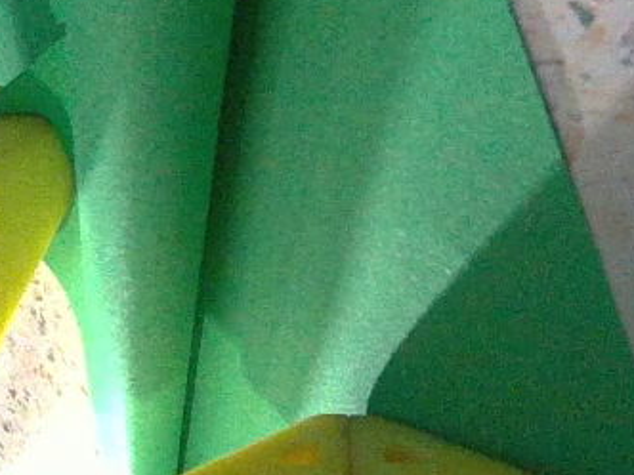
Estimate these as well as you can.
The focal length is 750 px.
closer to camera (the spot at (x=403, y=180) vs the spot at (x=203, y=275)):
The spot at (x=403, y=180)
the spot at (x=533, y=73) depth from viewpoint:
6.1 cm
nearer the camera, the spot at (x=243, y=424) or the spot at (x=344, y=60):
The spot at (x=344, y=60)
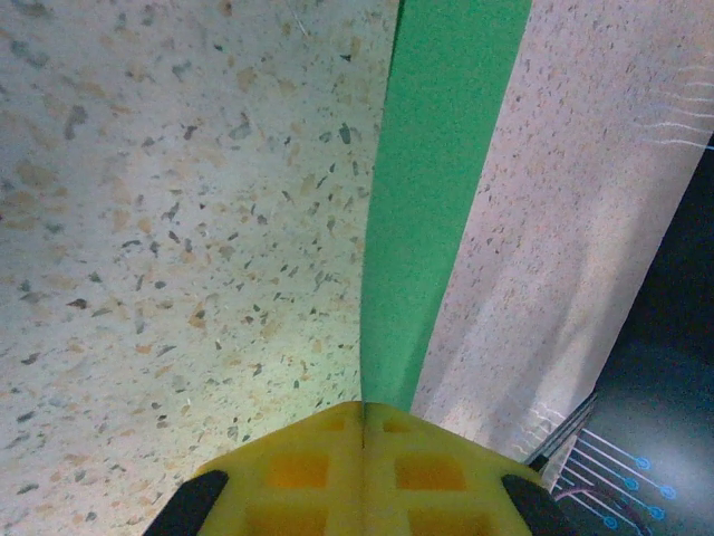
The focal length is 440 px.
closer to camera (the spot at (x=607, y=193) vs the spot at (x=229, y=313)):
The spot at (x=229, y=313)
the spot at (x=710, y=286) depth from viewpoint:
54.5 cm
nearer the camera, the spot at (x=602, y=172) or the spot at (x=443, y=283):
The spot at (x=443, y=283)
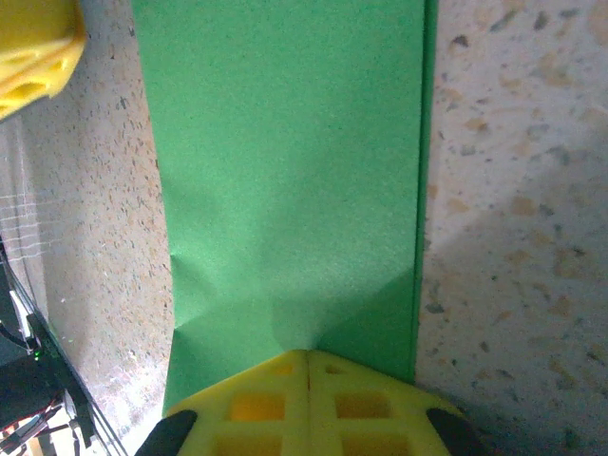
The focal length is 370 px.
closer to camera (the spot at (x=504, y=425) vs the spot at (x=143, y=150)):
The spot at (x=504, y=425)
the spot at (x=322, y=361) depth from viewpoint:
8.3 cm
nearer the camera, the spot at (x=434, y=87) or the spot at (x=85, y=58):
The spot at (x=434, y=87)
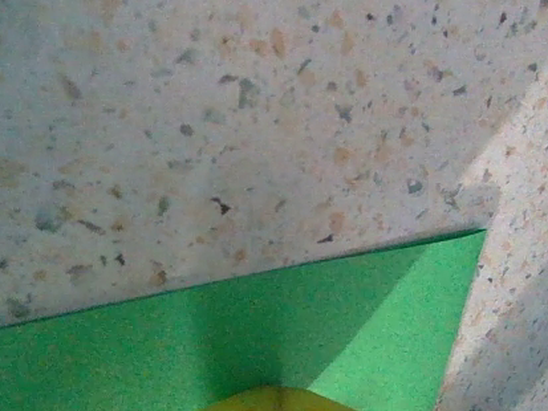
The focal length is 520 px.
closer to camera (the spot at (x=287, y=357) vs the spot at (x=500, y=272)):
The spot at (x=287, y=357)
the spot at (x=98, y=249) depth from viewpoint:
6.2 cm
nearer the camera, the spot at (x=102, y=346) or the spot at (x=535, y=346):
The spot at (x=102, y=346)
